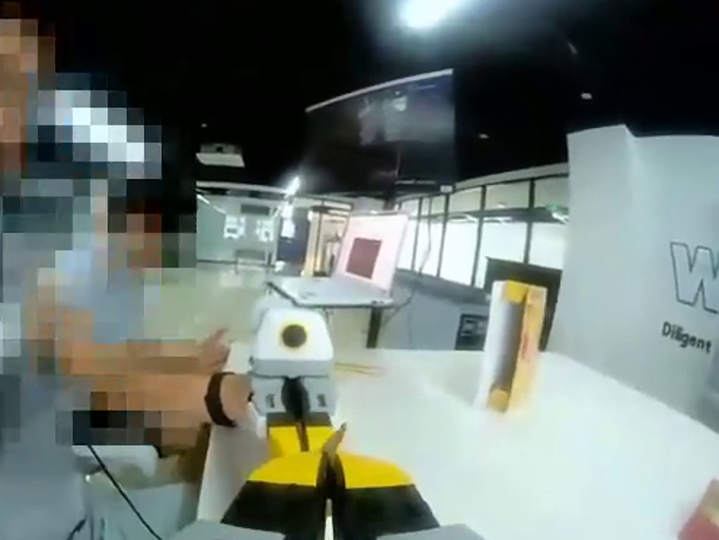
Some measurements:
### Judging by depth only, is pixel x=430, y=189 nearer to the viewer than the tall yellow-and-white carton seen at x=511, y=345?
no

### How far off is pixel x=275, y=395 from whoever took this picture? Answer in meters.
0.238m

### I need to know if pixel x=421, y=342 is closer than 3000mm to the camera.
yes

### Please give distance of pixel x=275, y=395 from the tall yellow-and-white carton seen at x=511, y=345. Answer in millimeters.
465mm

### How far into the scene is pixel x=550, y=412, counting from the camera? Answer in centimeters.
50.6cm

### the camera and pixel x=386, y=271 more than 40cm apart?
yes

